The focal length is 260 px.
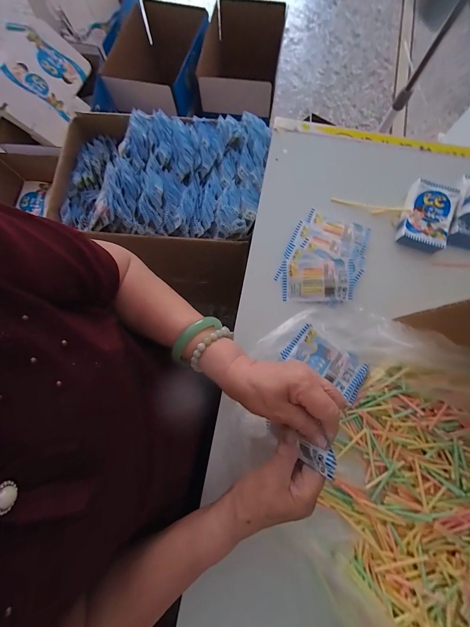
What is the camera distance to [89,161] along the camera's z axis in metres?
0.599

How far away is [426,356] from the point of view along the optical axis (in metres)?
0.338

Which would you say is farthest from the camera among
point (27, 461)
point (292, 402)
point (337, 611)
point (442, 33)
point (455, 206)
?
point (442, 33)

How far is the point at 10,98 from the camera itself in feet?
2.297

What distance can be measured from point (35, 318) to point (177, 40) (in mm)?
1178

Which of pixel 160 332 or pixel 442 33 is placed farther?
pixel 442 33

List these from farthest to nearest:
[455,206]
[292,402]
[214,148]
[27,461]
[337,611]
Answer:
1. [214,148]
2. [455,206]
3. [337,611]
4. [292,402]
5. [27,461]

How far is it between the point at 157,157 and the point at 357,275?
471mm

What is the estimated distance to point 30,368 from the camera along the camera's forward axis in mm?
196

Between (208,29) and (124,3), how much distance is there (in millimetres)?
261

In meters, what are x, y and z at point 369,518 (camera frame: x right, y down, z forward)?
(0.179, 0.271, 0.347)

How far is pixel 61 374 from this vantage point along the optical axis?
0.214 m

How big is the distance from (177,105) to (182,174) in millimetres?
406

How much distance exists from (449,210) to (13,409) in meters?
0.601

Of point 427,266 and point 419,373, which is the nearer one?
point 419,373

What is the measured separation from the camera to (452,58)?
131.4cm

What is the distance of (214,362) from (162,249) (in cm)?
34.4

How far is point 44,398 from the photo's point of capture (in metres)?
0.205

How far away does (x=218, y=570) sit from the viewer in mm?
733

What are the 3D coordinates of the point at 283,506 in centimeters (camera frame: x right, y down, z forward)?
(4.8, 19.2, 26.1)

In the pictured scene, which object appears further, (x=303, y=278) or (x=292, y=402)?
(x=303, y=278)

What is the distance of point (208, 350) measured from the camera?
11.75 inches

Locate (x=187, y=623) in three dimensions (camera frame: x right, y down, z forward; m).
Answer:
(-0.119, 0.780, 0.658)
